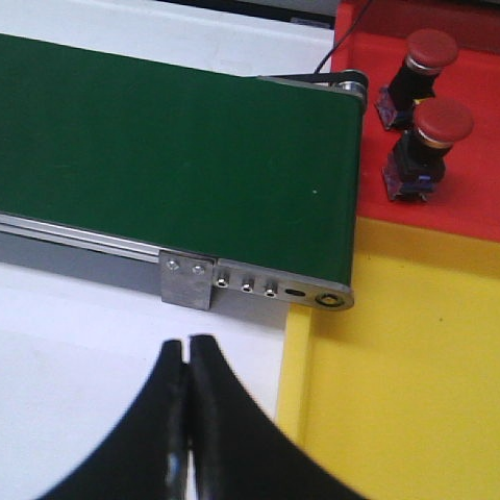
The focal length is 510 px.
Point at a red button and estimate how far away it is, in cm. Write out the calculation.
Position in the image: (431, 47)
Edges: (408, 48), (457, 48)
Apparent size = 457 - 408 = 49 px
Real size ≈ 3.5 cm
Depth = focal length · real size / apparent size = 510 · 3.5 / 49 = 36.4 cm
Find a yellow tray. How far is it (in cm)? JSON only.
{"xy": [401, 384], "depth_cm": 32.6}
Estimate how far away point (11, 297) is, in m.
0.36
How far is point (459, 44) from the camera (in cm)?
48.7
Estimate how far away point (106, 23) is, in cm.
50.2
